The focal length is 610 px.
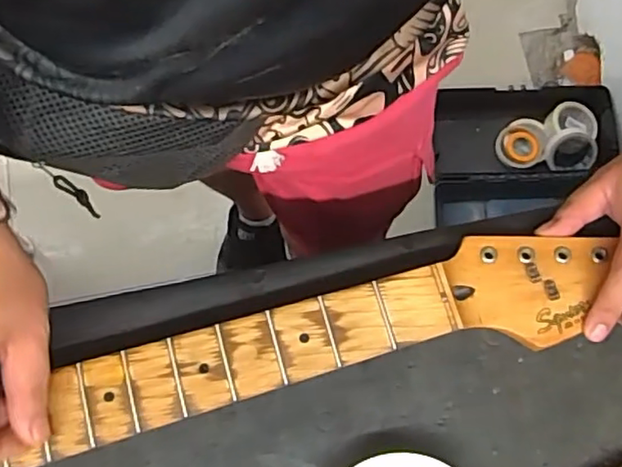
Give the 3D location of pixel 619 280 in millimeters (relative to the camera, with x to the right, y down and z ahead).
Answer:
(183, 28, 345)

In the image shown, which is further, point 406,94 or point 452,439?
point 406,94

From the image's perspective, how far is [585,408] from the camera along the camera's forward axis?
1.221ft

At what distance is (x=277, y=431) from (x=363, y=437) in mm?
54

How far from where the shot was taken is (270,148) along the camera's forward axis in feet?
1.63

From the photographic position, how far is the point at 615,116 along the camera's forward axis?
112.9cm

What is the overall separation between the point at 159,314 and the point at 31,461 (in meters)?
0.11

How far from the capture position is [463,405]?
14.73 inches

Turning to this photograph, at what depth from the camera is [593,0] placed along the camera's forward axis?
45.90 inches

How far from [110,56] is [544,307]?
0.926 feet

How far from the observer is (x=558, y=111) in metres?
1.18

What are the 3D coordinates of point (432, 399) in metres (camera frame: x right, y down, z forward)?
(0.078, 0.105, 0.378)

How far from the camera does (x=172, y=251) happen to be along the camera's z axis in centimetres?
116.2

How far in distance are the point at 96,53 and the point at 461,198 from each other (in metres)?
0.96

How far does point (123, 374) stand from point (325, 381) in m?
0.12

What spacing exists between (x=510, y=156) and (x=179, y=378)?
98.3cm

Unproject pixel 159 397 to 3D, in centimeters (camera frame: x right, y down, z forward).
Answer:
(-8.5, 9.5, 35.7)

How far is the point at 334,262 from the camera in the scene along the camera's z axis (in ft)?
1.35

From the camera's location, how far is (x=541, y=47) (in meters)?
1.29
